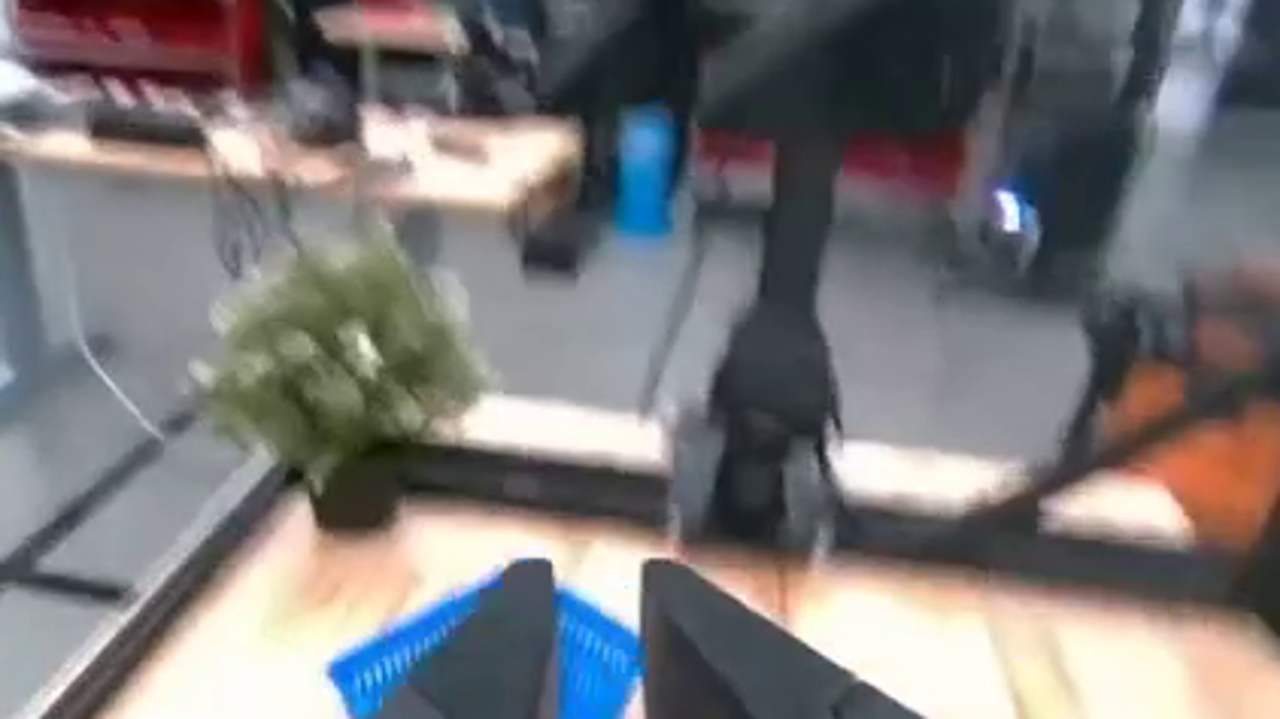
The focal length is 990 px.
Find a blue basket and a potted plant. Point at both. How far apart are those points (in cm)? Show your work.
Blue basket: at (602, 662), depth ≈ 57.5 cm
Potted plant: at (353, 368), depth ≈ 62.8 cm
Difference in the image plane ≈ 23.4 cm
Depth difference = 62.8 − 57.5 = 5.3 cm
Total distance = √(difference in the image plane² + depth difference²) = √(23.4² + 5.3²) = 24.0 cm
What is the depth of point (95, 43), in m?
4.671
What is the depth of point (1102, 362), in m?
2.378
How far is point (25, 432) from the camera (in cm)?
259.7
